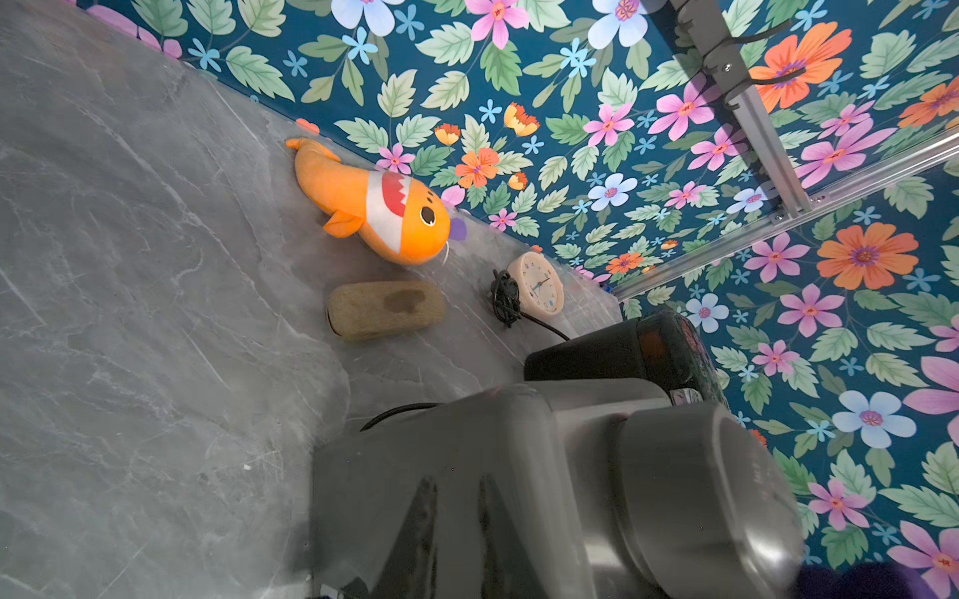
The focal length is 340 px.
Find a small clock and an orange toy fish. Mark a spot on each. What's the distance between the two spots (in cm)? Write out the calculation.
Small clock: pixel (531, 269), depth: about 64.5 cm
Orange toy fish: pixel (381, 204), depth: about 39.3 cm
Gap across the image: about 23.1 cm
Depth gap = 64.5 - 39.3 = 25.2 cm
Total distance = sqrt(gap across the image^2 + depth gap^2) = sqrt(23.1^2 + 25.2^2) = 34.2 cm
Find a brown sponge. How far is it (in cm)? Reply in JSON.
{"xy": [371, 310], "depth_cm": 38.6}
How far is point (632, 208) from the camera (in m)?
0.69
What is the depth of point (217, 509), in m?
0.27
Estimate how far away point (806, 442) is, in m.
0.63
